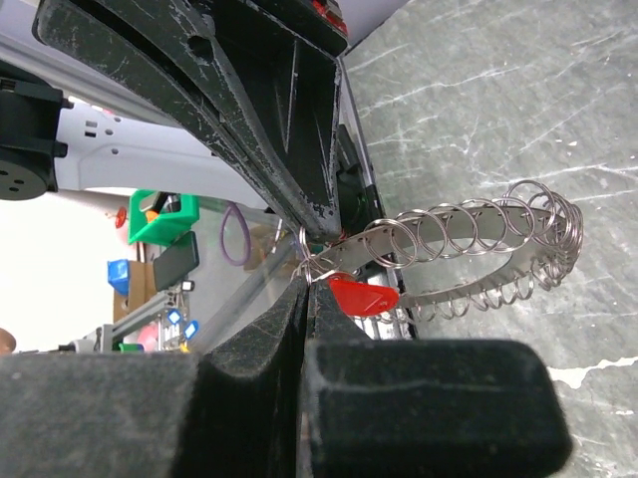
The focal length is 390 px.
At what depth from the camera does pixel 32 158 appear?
0.989 ft

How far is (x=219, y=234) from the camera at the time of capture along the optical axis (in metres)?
0.746

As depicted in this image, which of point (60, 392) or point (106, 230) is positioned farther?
point (106, 230)

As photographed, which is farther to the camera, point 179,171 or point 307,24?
point 179,171

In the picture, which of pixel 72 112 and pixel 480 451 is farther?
pixel 72 112

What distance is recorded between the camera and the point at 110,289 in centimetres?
247.7

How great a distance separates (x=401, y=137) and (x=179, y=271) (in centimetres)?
52.9

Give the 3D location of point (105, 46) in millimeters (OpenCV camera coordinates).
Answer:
(-78, -67, 137)

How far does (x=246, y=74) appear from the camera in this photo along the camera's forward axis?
5.65 inches

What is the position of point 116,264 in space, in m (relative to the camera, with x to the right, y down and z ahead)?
(-1.296, 0.174, 2.399)

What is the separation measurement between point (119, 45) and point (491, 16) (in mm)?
455

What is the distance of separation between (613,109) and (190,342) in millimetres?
722

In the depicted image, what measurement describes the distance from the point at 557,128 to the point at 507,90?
75 millimetres

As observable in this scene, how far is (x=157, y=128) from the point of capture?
14.15 inches

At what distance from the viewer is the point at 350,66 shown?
60.1 centimetres

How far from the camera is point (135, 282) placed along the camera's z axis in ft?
7.777

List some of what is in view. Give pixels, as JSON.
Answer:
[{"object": "keyring", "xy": [479, 230]}, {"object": "red key", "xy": [363, 297]}]

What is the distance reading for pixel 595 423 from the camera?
1.030ft
